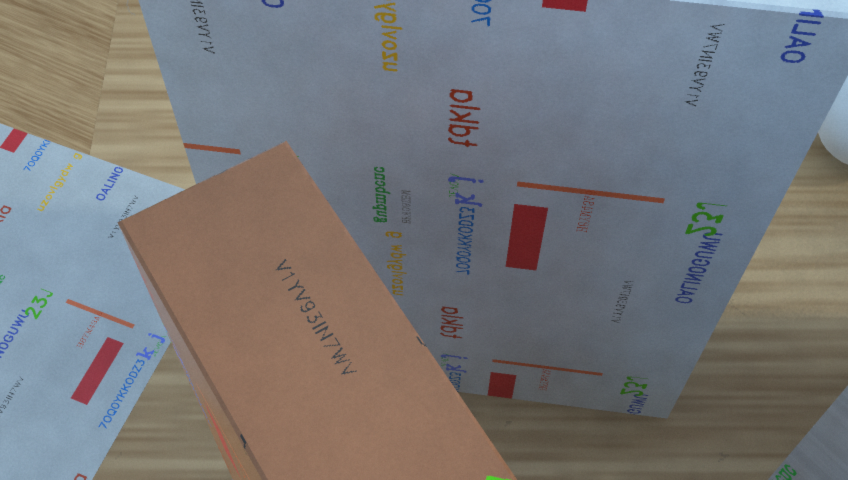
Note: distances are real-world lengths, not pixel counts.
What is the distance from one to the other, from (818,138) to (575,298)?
0.188 meters

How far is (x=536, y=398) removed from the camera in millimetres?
401

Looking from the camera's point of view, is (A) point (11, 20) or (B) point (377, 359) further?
(A) point (11, 20)

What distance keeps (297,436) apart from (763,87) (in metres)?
0.125

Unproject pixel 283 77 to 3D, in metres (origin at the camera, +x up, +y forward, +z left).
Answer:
(0.038, 0.259, 0.033)

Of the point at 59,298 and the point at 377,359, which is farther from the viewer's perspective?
the point at 59,298

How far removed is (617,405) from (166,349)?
167 mm

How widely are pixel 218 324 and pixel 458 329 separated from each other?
0.168 meters

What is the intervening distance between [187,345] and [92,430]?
218 millimetres

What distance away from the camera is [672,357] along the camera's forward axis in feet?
1.172

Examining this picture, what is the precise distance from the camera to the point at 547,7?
22.7 centimetres

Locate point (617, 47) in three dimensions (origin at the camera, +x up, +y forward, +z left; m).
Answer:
(0.041, 0.234, -0.041)

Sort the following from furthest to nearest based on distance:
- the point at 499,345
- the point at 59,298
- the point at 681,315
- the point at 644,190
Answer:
1. the point at 59,298
2. the point at 499,345
3. the point at 681,315
4. the point at 644,190

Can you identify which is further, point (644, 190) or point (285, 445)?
point (644, 190)

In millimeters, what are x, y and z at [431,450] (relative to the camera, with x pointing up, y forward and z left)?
(-36, 189, -1)

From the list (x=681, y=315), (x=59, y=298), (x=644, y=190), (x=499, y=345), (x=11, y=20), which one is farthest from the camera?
(x=11, y=20)

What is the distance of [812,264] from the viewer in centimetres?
43.4

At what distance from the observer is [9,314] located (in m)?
0.421

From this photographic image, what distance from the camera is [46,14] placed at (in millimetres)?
497

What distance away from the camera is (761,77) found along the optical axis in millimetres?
236

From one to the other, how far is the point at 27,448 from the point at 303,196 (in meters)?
0.230

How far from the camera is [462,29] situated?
23.6 cm

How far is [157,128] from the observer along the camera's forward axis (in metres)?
0.465
